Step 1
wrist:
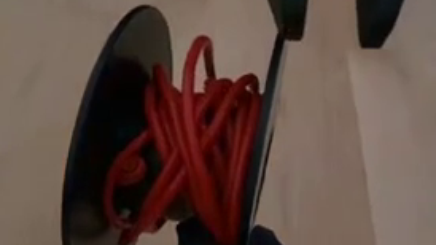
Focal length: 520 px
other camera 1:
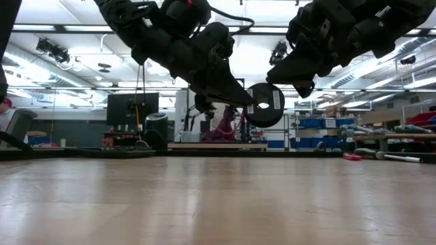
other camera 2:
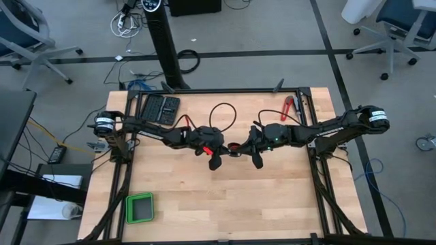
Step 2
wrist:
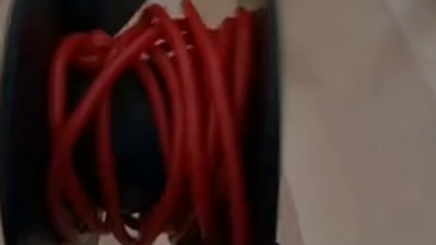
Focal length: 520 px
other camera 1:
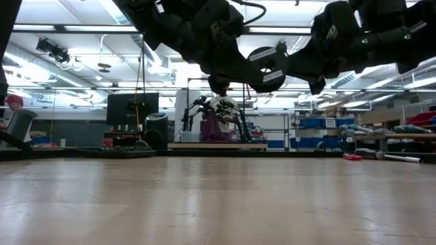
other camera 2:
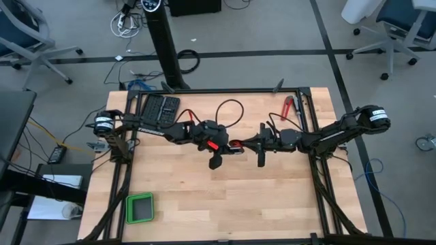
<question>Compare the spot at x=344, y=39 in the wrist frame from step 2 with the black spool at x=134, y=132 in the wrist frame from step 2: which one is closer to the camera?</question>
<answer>black spool at x=134, y=132 in the wrist frame from step 2</answer>
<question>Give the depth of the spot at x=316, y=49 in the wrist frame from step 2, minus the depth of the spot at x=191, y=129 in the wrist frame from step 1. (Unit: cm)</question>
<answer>26.7</answer>
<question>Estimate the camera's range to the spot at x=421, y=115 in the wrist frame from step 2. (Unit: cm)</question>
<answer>35.3</answer>
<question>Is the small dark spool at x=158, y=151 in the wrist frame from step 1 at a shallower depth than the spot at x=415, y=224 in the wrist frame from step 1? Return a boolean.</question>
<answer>True</answer>
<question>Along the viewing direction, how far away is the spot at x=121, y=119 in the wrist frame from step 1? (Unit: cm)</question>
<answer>11.1</answer>
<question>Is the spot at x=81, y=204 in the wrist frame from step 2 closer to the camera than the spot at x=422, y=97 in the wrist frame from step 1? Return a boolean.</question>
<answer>True</answer>
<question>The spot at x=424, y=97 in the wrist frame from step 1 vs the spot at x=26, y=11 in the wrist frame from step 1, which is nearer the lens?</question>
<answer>spot at x=26, y=11 in the wrist frame from step 1</answer>
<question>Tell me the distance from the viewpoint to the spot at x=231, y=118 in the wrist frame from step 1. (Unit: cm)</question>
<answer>10.7</answer>
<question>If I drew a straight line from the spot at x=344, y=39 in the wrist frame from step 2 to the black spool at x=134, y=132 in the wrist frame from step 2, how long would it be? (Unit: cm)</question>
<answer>31.7</answer>
